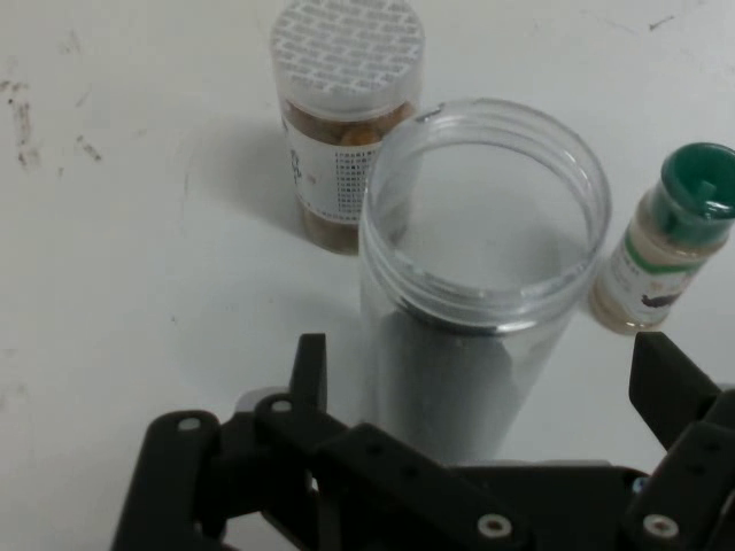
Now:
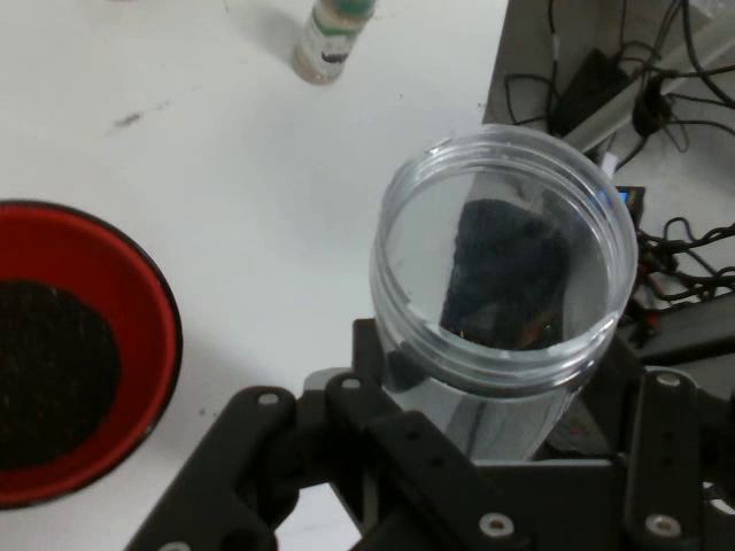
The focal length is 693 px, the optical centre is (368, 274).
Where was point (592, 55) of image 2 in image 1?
out of view
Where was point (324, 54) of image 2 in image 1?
[647, 297]
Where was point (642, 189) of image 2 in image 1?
out of view
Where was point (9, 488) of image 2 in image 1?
out of view
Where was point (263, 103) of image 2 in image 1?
[555, 371]
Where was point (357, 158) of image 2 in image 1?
hidden
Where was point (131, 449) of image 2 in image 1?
out of view
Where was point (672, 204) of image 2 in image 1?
out of view
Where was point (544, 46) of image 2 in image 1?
out of view
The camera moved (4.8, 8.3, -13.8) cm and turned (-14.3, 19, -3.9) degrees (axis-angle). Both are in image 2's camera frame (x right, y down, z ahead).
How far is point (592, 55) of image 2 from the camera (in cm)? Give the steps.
In image 1: out of view, so can't triangulate
Depth by eye: about 130.8 cm
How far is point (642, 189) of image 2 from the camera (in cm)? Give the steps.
In image 1: out of view, so can't triangulate
Depth by eye: about 85.8 cm
